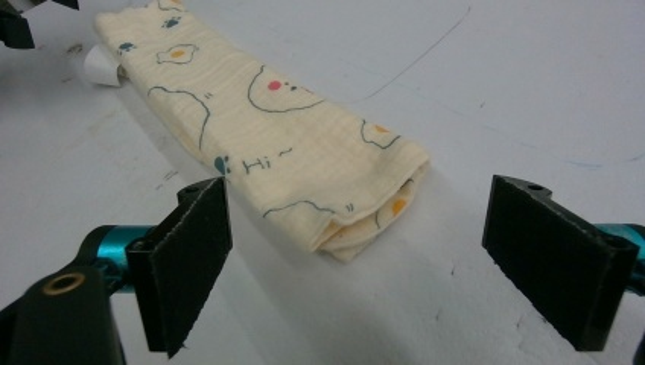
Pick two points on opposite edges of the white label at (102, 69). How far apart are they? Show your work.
Actual size ≈ 3.3 cm
Edge pixels: (102, 44), (102, 84)
Apparent size = 84 − 44 = 40 px
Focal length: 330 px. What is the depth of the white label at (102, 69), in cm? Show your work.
Distance = focal length × actual size / apparent size = 330 × 3.3 / 40 = 27.2 cm
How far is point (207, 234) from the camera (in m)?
0.087
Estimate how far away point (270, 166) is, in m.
0.156
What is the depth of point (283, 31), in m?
0.268
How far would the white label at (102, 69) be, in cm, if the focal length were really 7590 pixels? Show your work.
Distance = focal length × actual size / apparent size = 7590 × 3.3 / 40 = 626.2 cm
